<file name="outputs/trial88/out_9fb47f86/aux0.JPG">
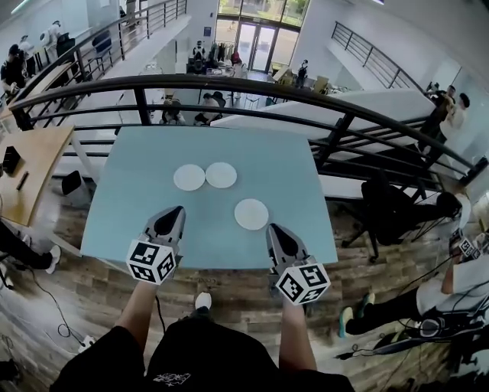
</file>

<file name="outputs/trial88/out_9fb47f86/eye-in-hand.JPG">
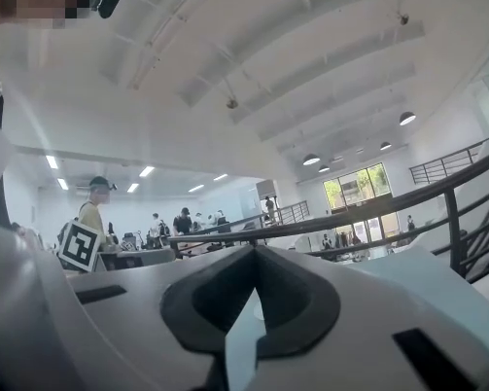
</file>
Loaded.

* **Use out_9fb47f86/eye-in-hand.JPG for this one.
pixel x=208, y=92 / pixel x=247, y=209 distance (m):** 4.82
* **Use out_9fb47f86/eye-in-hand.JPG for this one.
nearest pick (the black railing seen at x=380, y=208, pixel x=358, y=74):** black railing seen at x=380, y=208
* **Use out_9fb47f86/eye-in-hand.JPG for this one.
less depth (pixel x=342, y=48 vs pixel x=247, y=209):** pixel x=342, y=48
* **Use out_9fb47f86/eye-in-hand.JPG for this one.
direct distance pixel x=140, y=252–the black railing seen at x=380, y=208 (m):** 1.04
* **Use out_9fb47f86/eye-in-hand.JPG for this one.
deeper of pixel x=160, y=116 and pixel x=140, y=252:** pixel x=160, y=116
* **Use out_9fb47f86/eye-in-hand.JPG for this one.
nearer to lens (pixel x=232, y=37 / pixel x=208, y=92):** pixel x=232, y=37
